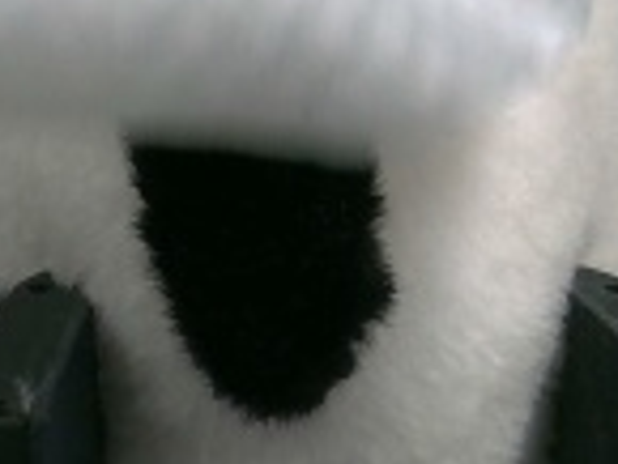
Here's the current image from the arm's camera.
The point at (202, 214) to the point at (603, 415), how far, in millimeters? No need to be exact. Don't use digits. Answer: Forty millimetres
How much distance separates the camera from the point at (603, 415), in millimeters? No need to be exact. Don't use digits. Answer: Eighty-three millimetres
How far apart, point to point, are the point at (70, 406) and the point at (611, 125), in millimeters? No need to be exact. Don't use digits. Answer: Sixty millimetres
